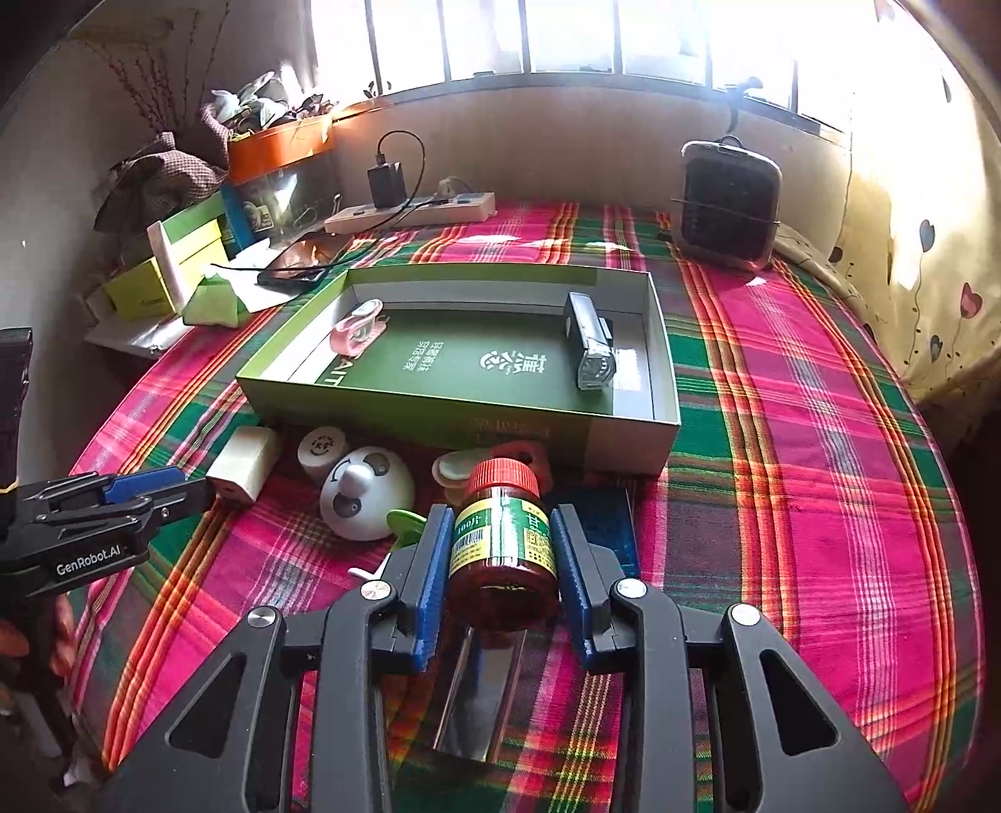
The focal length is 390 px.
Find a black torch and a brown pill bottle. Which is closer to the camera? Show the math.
Black torch: pixel (588, 341), depth ≈ 19.7 cm
Brown pill bottle: pixel (503, 551), depth ≈ 9.6 cm
Comparison: 9.6 < 19.7
Closer: brown pill bottle
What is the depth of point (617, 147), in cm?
44.9
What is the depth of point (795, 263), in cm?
36.1
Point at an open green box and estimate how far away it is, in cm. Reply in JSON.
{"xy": [437, 419], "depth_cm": 17.2}
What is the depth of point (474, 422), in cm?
16.8
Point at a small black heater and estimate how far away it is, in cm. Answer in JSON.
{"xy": [729, 204], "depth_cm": 28.9}
